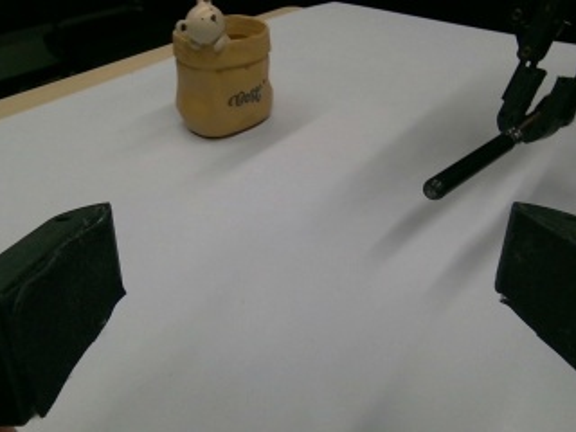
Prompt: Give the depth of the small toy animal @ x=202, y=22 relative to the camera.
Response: 0.267 metres

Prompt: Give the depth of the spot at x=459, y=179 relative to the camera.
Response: 0.205 metres

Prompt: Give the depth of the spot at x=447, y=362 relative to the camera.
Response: 0.183 metres

